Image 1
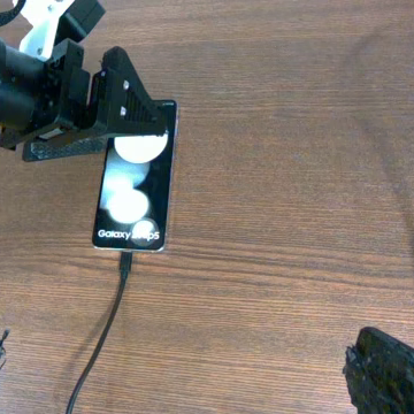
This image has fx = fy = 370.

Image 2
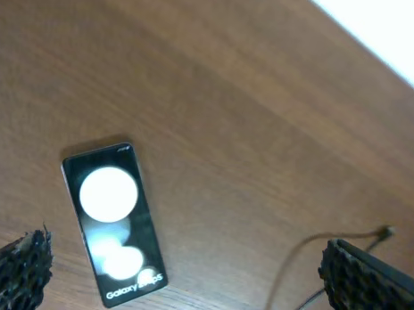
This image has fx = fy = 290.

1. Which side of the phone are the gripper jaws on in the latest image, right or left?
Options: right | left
right
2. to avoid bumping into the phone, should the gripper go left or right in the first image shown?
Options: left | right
right
